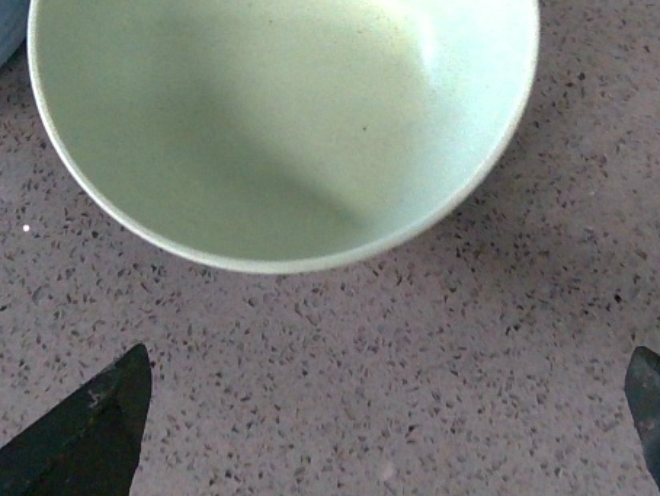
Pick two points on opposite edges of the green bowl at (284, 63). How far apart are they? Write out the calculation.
True size ≈ 12.8 cm
Opposite edges: (32, 74), (534, 74)
Size in pixels = 534 - 32 = 502 px
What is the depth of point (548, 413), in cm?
18.8
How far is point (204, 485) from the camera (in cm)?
18.8
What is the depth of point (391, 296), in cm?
19.4
